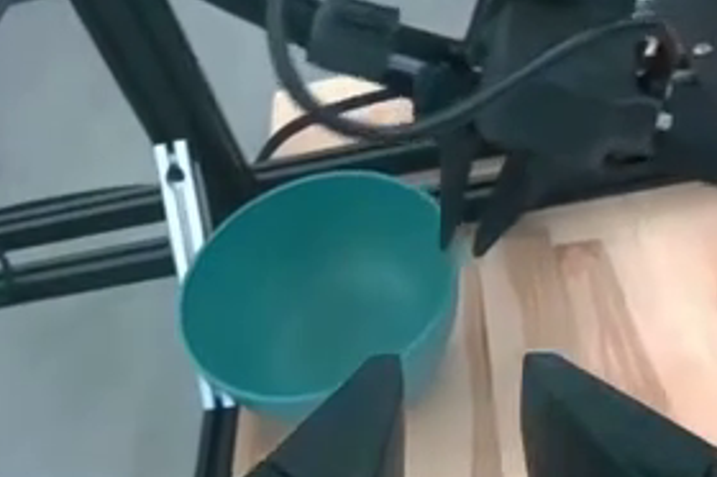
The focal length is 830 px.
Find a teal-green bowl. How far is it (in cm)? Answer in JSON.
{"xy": [318, 288], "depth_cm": 46.1}
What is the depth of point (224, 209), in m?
0.497
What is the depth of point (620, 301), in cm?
45.1
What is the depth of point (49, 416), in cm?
158.7
